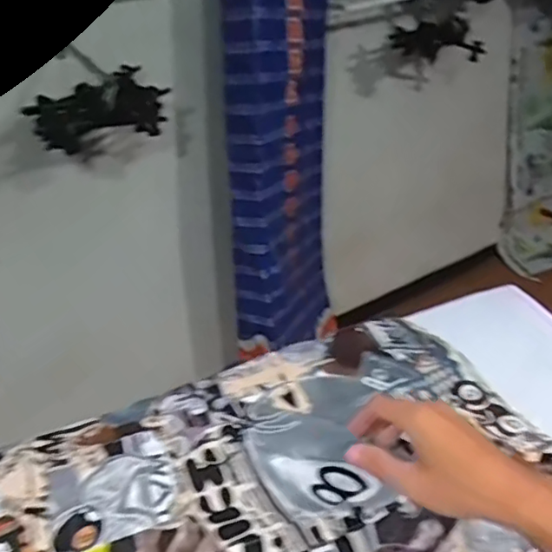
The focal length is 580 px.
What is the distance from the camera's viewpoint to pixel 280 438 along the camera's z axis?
23.46 inches

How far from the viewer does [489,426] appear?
2.001ft

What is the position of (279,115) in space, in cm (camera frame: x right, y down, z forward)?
(1.0, -42.1, 151.0)

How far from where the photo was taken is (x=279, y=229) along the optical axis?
5.412ft

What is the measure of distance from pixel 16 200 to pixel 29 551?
45.91 inches

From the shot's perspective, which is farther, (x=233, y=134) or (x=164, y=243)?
(x=164, y=243)

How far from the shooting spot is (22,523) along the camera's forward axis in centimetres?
53.1

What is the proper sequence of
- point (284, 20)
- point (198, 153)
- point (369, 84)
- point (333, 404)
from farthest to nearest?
point (369, 84) > point (198, 153) > point (284, 20) > point (333, 404)

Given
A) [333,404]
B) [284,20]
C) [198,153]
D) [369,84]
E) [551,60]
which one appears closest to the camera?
[333,404]

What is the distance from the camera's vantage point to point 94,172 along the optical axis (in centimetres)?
155.4

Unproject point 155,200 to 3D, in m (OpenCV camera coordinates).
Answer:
(-0.345, -0.215, 1.656)

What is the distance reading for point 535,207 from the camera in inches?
97.11

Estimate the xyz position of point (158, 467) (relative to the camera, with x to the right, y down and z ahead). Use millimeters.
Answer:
(-116, 189, 570)

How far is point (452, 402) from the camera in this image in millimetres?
639

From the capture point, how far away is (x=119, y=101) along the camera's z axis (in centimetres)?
129.0

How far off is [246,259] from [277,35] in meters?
0.580

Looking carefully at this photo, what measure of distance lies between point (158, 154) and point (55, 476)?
1.186 metres

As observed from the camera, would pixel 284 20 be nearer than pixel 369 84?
Yes

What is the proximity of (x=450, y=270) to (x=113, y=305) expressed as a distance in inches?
56.68

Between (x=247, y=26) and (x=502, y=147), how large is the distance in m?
1.240

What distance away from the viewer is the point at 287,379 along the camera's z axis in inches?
26.06

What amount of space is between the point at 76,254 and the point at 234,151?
0.526 metres

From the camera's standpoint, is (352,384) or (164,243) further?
(164,243)
